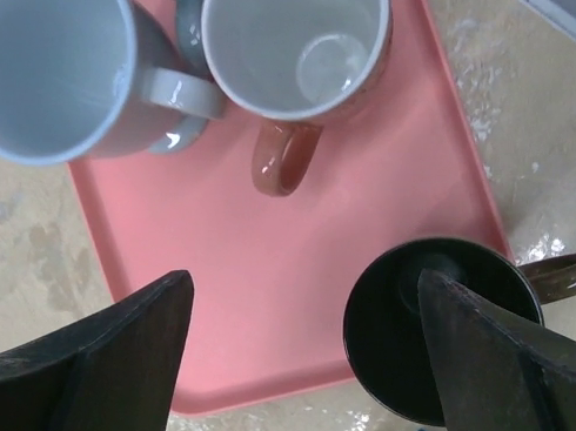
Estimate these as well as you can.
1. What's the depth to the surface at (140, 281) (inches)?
11.1
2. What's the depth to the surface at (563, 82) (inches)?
8.6
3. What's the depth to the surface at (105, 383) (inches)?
3.4
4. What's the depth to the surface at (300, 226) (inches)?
10.1
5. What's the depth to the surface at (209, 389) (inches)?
10.8
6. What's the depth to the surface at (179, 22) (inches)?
7.6
